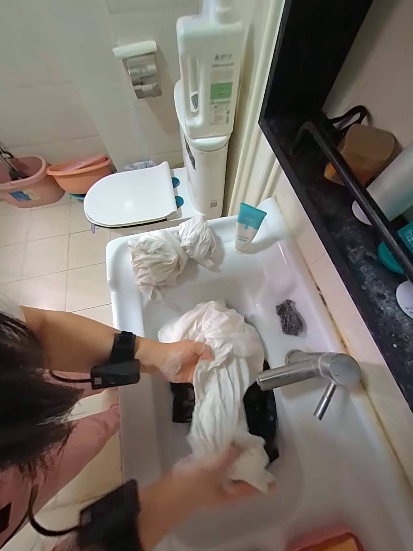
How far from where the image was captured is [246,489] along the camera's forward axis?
0.966 ft

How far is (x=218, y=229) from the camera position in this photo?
21.81 inches

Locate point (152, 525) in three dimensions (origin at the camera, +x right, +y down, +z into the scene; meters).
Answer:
(-0.074, 0.337, 0.265)

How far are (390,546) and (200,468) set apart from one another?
13.83 inches

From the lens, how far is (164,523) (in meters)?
0.269

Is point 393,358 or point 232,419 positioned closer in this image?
point 393,358

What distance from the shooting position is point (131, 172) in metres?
1.026

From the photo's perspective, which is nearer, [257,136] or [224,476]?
[224,476]

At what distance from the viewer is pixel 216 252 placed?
552 mm

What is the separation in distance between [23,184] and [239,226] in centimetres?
151.6

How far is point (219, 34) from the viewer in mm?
427

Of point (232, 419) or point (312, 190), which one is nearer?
point (312, 190)

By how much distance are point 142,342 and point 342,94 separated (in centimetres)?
49.2

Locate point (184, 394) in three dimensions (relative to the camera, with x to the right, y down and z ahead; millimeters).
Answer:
(-56, 296, 489)

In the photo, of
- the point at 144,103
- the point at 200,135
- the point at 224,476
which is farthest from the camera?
the point at 144,103

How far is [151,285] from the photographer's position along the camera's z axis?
1.598ft

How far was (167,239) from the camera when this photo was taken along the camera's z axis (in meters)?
0.484

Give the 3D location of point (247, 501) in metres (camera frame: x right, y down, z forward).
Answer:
(0.083, 0.457, 0.399)

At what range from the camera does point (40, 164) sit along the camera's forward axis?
51.14 inches

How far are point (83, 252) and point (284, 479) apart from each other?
4.945 ft

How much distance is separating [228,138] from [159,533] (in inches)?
34.81

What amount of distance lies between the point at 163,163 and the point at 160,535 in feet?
3.946

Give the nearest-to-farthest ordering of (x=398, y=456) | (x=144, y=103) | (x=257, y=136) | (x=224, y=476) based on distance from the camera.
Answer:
(x=224, y=476) < (x=398, y=456) < (x=257, y=136) < (x=144, y=103)
